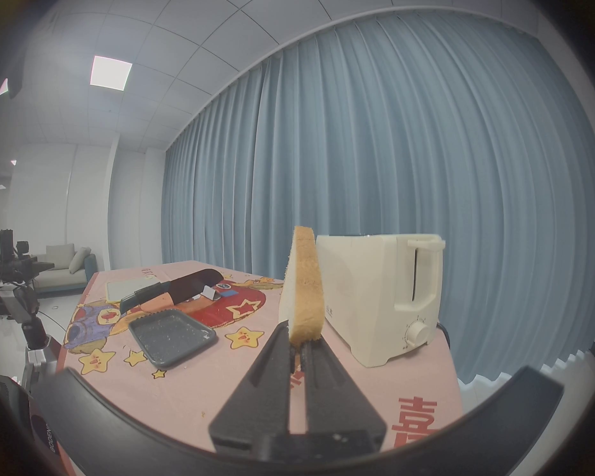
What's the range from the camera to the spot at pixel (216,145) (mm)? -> Estimated at 1576 mm.
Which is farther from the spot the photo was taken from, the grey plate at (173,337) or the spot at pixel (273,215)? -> That's the spot at pixel (273,215).
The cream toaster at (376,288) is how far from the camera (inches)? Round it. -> That's 6 in.
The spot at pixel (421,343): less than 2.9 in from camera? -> No
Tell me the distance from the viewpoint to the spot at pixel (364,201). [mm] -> Estimated at 837 mm.
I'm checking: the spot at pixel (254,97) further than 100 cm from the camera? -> Yes
